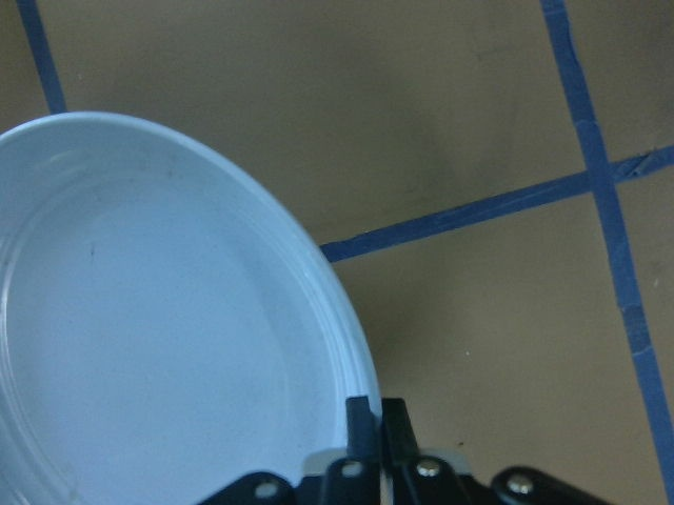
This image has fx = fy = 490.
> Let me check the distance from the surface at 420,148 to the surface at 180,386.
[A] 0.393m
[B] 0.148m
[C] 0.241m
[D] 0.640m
B
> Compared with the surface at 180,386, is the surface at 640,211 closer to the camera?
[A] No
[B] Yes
A
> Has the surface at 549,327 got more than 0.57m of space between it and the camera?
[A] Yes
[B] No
B
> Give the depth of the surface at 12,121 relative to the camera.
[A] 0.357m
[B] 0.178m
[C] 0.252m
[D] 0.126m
C
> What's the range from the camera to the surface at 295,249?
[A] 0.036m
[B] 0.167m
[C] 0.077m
B
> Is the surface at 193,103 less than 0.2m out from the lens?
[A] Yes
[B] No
B
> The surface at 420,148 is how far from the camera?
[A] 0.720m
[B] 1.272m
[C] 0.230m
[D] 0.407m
C
